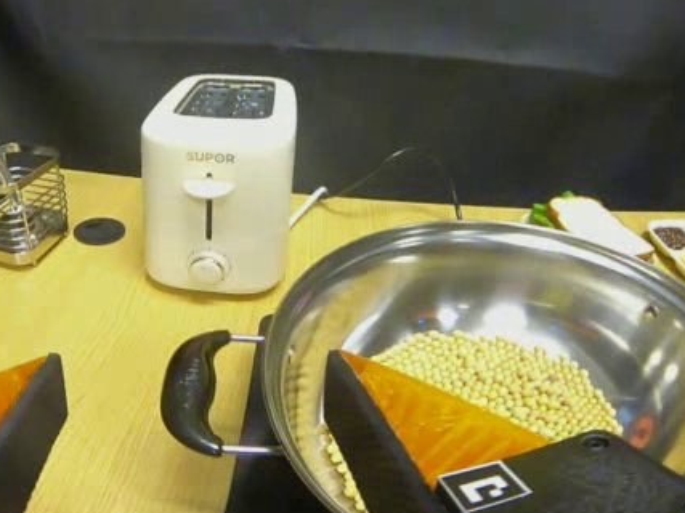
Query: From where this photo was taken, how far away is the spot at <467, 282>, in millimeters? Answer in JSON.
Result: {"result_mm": 336}
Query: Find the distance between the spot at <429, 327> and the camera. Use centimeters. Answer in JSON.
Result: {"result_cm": 33.1}
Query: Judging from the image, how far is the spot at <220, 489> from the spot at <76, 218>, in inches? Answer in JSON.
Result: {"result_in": 14.6}
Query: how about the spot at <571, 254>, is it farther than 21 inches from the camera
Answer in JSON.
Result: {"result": false}
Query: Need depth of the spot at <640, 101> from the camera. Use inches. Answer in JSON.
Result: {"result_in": 27.9}
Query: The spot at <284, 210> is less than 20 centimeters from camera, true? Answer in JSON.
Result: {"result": false}
